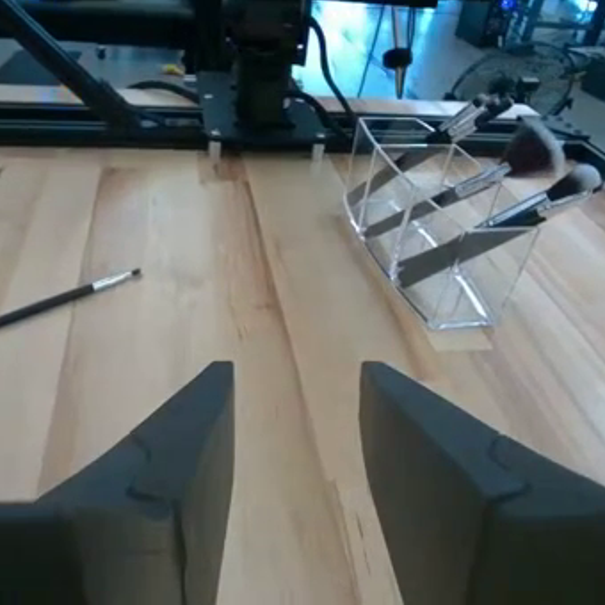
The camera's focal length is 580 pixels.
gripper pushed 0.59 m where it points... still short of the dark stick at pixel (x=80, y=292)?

no

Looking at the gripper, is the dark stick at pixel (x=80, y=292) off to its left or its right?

Left!

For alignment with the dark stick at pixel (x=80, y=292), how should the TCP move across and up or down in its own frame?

Left by 0.122 m and down by 0.081 m

